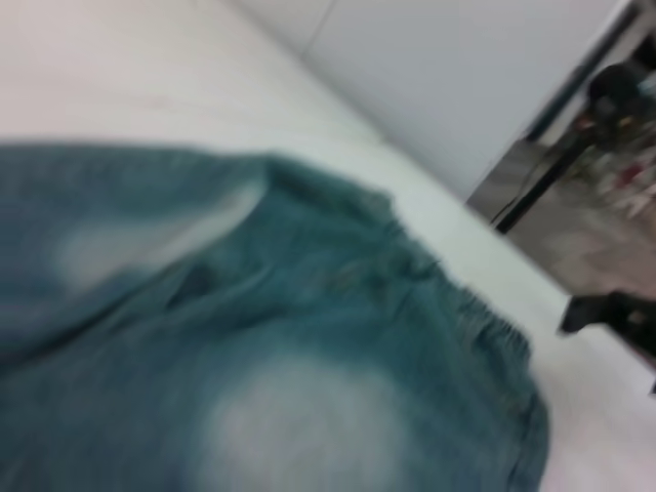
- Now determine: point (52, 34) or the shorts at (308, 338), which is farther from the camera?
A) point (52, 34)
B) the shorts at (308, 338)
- A
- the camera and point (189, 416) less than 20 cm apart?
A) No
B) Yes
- A
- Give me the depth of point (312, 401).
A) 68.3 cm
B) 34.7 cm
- B
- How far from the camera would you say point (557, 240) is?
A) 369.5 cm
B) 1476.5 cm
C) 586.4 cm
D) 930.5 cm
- A
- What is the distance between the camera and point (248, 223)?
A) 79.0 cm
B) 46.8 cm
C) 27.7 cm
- B
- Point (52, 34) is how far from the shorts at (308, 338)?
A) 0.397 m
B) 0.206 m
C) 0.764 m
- A
